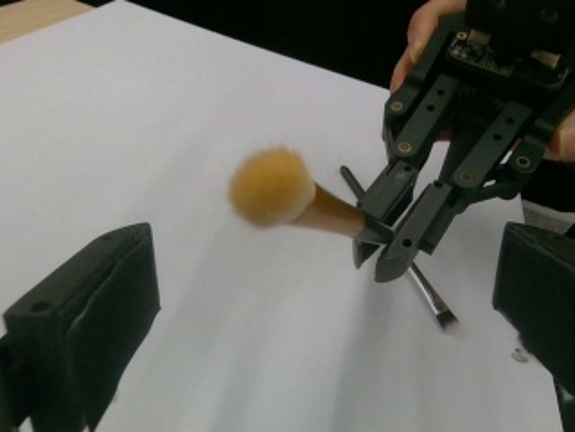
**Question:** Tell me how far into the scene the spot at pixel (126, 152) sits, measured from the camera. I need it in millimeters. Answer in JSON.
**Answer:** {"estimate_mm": 292}

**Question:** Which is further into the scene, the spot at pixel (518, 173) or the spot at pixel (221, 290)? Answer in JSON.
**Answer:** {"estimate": "spot at pixel (221, 290)"}

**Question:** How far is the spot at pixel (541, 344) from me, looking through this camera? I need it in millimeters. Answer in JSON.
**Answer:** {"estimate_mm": 77}

